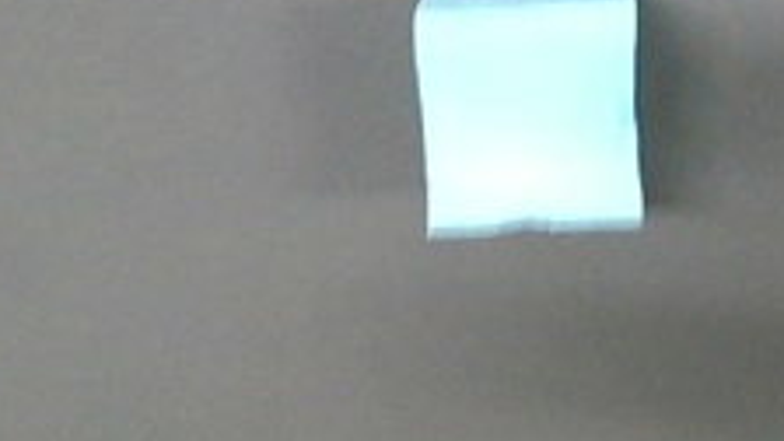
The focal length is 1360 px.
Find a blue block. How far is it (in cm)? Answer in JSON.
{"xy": [533, 103], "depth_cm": 37.9}
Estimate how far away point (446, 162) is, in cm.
38.4
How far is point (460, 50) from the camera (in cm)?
37.7
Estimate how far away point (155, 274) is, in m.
0.439
